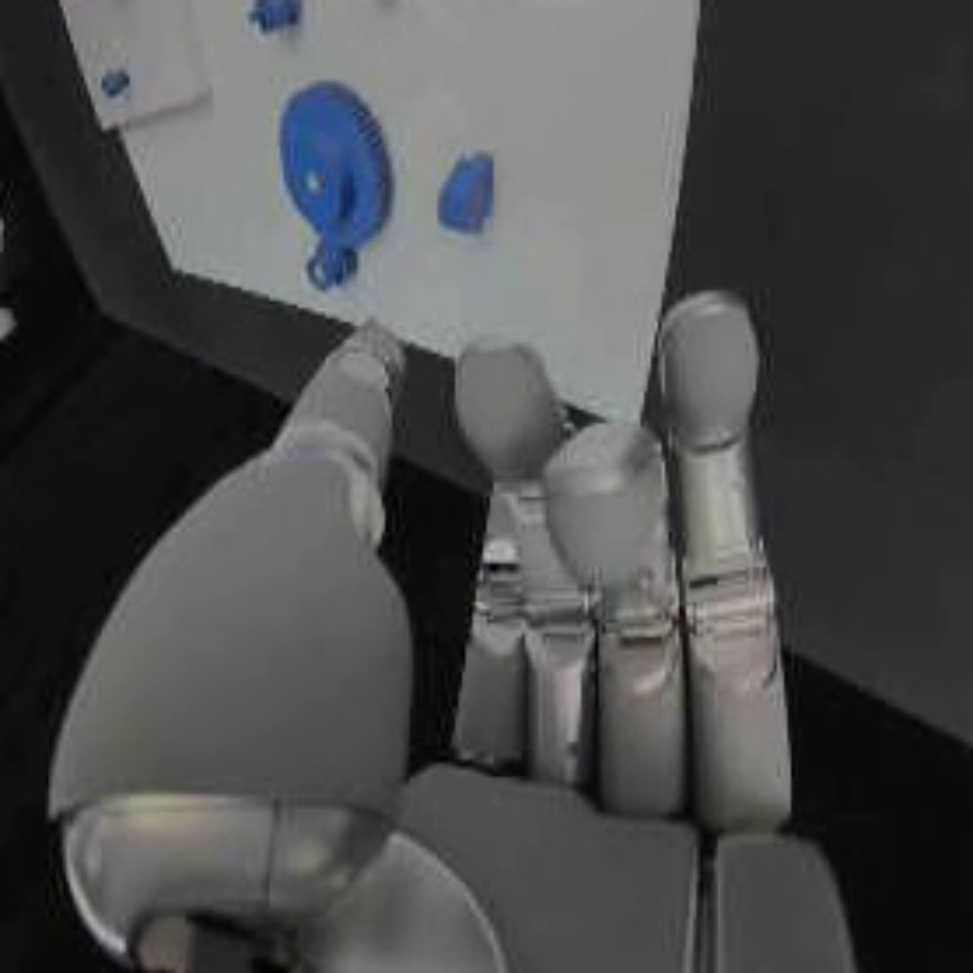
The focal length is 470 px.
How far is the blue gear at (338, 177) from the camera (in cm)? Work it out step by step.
Actual size ≈ 5.3 cm
Opposite edges: (315, 84), (356, 247)
Size in pixels = √((356 − 315)² + (247 − 84)²) = 168 px
Depth = focal length × actual size / size in pixels = 470 × 5.3 / 168 = 14.8 cm
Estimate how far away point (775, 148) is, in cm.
9.3
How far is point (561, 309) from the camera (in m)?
0.153
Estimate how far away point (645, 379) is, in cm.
15.2
